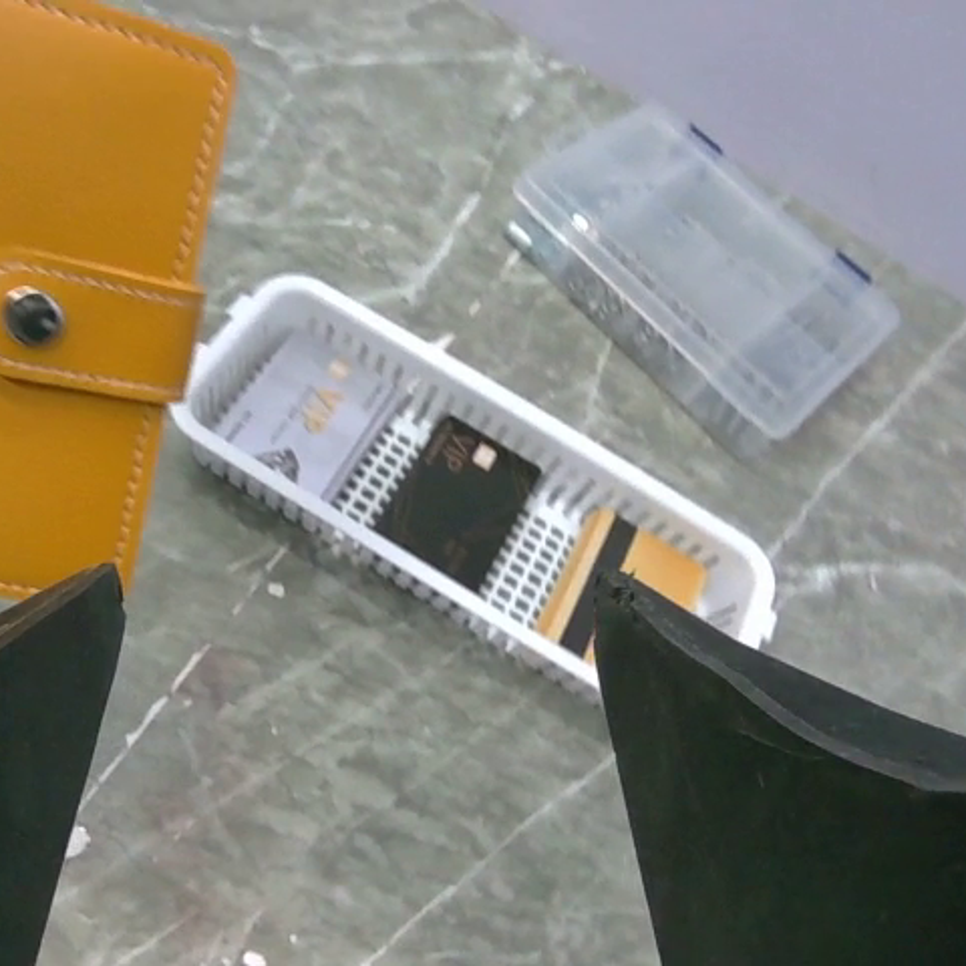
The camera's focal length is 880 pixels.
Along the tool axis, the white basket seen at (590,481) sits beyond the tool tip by 18.4 centimetres.
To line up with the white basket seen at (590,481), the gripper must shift right.
